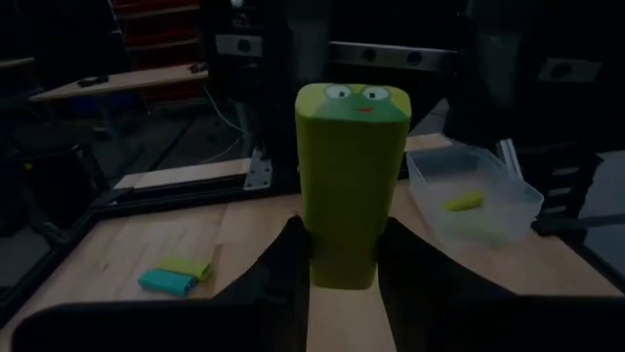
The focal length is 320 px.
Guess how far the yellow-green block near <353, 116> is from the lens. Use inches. 2.8in
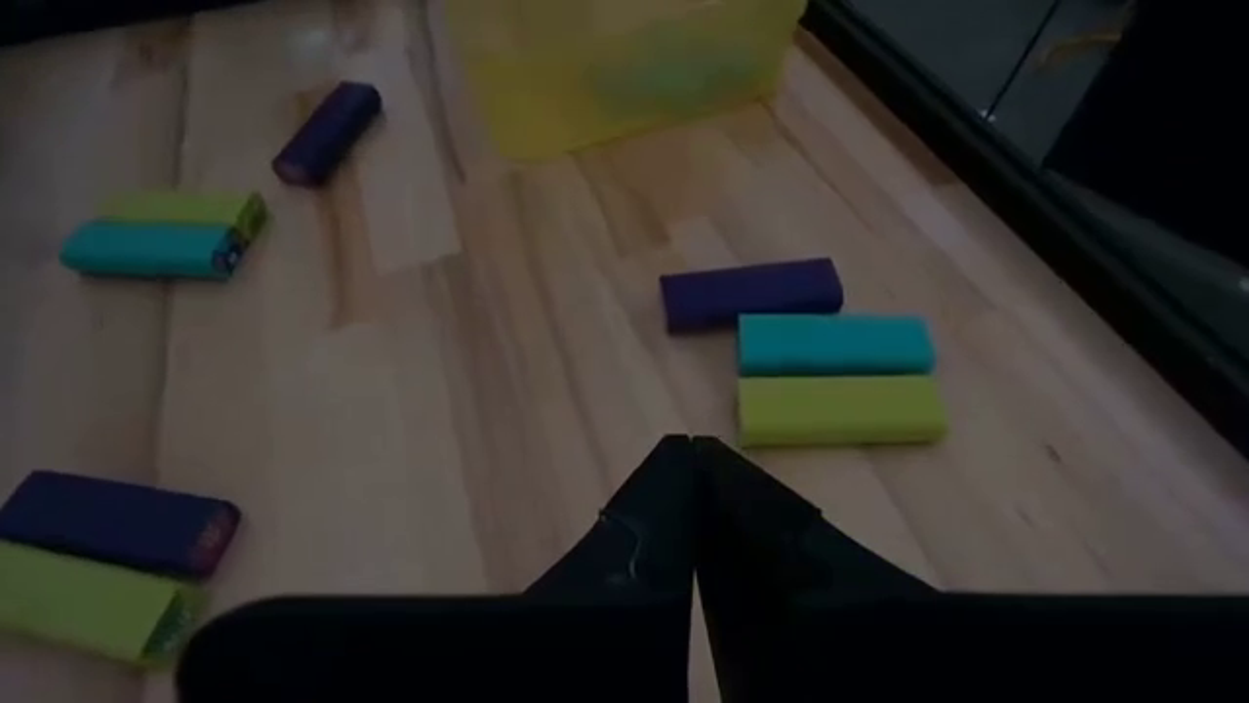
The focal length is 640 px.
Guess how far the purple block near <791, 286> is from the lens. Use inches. 10.5in
